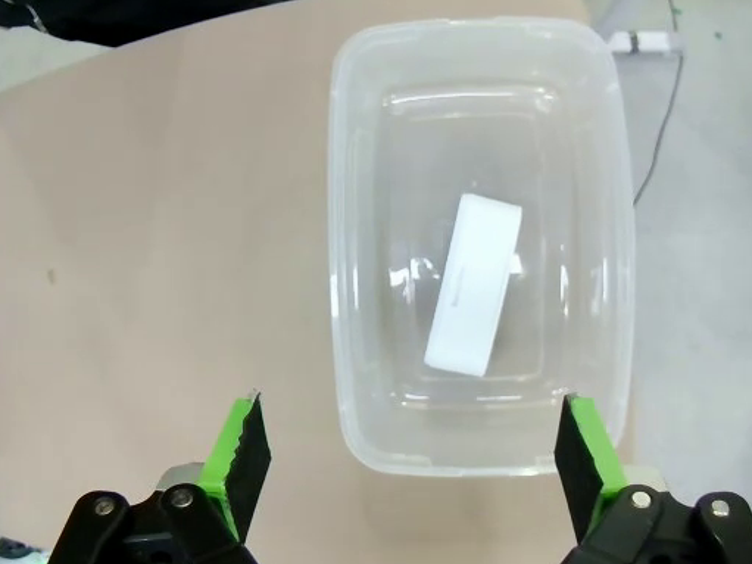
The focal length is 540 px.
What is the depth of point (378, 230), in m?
0.470
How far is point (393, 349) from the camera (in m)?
0.467
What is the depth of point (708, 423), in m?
1.271
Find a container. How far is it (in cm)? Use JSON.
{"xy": [492, 108], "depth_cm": 45.6}
